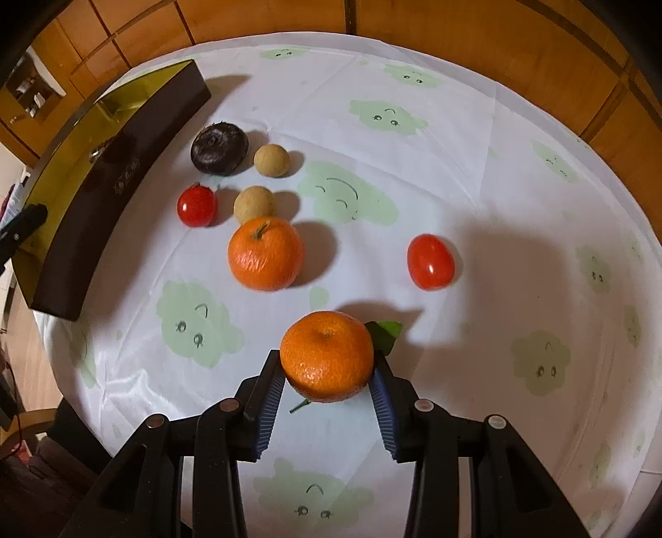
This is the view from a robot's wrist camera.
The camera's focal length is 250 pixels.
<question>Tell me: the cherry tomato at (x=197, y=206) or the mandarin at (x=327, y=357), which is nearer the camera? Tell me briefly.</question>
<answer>The mandarin sits closer.</answer>
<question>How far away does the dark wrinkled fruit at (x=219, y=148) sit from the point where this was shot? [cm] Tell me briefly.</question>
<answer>14.9 centimetres from the camera.</answer>
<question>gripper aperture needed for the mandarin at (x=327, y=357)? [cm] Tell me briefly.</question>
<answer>I'd estimate 4.0 centimetres.</answer>
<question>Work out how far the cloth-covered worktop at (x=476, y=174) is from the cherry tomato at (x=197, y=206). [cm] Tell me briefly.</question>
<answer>It's about 20.1 centimetres.</answer>
